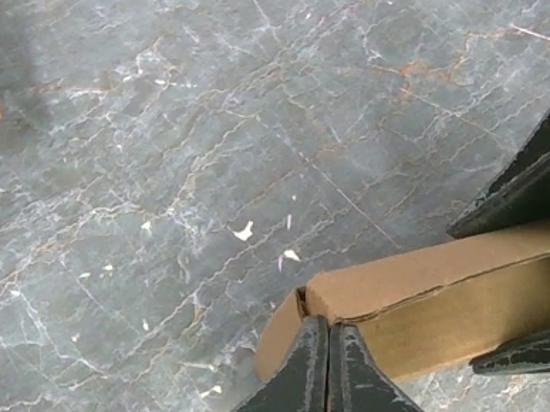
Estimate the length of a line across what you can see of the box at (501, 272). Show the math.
Physical span ≈ 2.9 cm
Edges: (491, 233), (517, 336)
Apparent span = √((517 - 491)² + (336 - 233)²) = 106 px
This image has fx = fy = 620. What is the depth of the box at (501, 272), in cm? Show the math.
Depth = focal length × physical span / apparent span = 620 × 2.9 / 106 = 17.0 cm
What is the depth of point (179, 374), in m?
0.274
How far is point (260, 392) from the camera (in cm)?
9.7
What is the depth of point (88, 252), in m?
0.282
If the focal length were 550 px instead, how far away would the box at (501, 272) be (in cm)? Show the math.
Depth = focal length × physical span / apparent span = 550 × 2.9 / 106 = 15.0 cm
